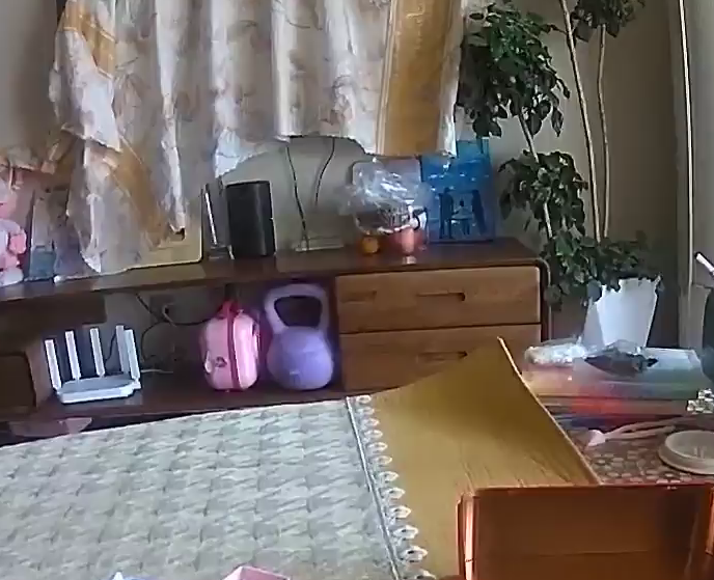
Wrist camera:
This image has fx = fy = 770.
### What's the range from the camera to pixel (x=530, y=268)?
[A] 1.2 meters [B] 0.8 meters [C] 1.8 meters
[C] 1.8 meters

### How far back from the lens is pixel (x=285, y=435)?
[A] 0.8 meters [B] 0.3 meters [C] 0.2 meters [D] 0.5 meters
[A] 0.8 meters

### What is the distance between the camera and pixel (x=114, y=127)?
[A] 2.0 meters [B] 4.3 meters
[A] 2.0 meters

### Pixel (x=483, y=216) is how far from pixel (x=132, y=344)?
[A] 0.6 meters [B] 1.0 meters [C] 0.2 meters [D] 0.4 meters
[B] 1.0 meters

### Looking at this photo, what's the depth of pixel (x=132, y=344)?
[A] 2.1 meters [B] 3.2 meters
[A] 2.1 meters

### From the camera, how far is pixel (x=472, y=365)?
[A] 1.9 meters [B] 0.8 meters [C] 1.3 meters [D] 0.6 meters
[B] 0.8 meters

